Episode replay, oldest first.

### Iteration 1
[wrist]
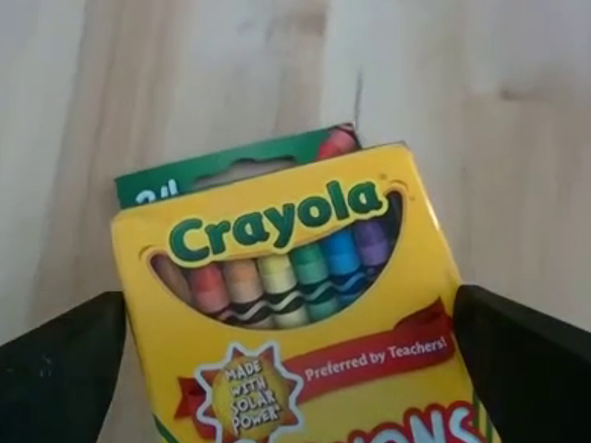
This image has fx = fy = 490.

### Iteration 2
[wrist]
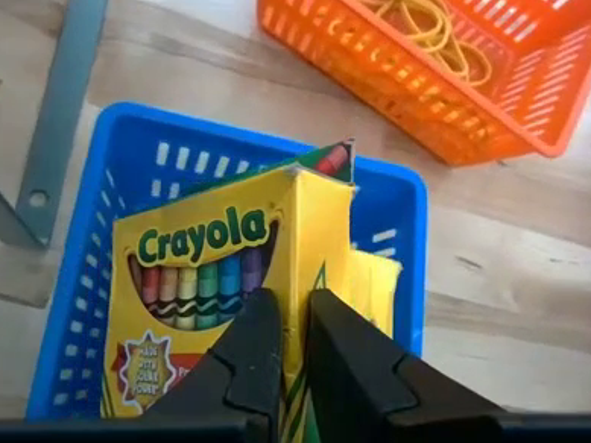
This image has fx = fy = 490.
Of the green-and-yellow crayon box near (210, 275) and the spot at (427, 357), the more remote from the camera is the spot at (427, 357).
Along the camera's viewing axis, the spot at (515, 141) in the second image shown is two hundred twelve millimetres out.
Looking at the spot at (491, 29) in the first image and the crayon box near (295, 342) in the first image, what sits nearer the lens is the crayon box near (295, 342) in the first image.
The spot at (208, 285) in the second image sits one hundred twenty-four millimetres from the camera.
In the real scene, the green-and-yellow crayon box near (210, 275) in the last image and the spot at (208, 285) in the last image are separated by three millimetres, point to point.
